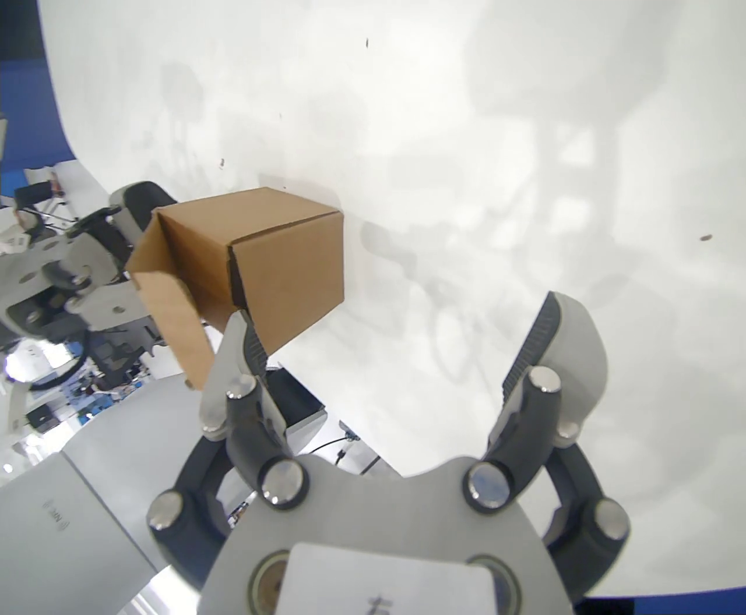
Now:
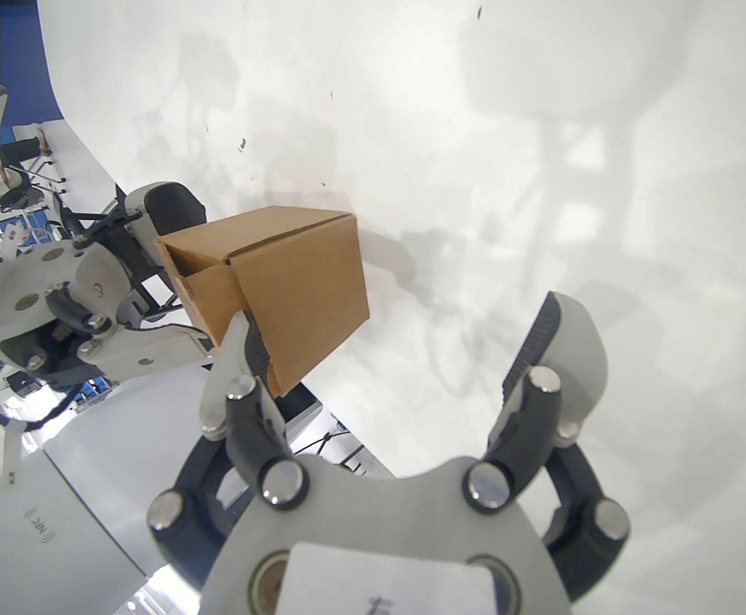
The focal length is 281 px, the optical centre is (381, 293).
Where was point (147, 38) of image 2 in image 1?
[135, 76]
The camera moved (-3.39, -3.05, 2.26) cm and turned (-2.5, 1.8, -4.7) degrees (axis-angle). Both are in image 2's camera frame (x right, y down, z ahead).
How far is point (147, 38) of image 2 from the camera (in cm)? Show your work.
Same point in image 1: (135, 76)
Lens distortion: too large to triangulate
Depth ≈ 19.5 cm
